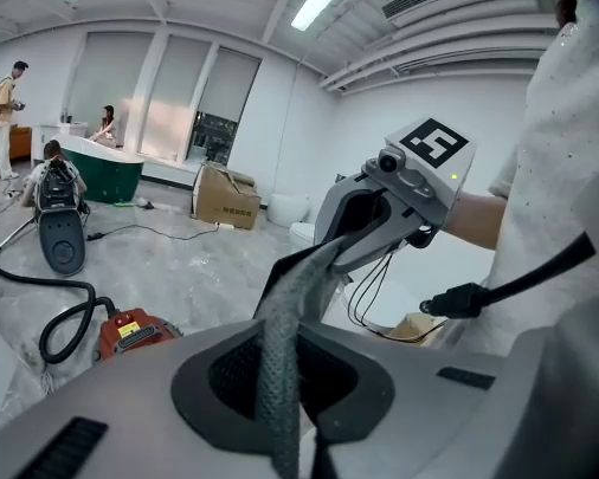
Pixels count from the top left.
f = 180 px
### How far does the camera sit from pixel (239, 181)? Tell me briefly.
Roughly 2.5 m from the viewpoint.

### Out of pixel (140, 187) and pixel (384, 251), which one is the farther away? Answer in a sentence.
Pixel (140, 187) is further away.

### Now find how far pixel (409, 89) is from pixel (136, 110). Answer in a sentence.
My estimate is 4.0 m.

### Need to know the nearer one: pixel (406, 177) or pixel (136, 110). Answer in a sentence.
Pixel (406, 177) is closer.

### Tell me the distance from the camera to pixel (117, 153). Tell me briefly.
Around 1.4 m.

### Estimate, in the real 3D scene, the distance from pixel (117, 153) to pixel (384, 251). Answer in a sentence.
It comes to 2.8 m.

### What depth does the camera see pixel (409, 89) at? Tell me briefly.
Maybe 1.6 m.

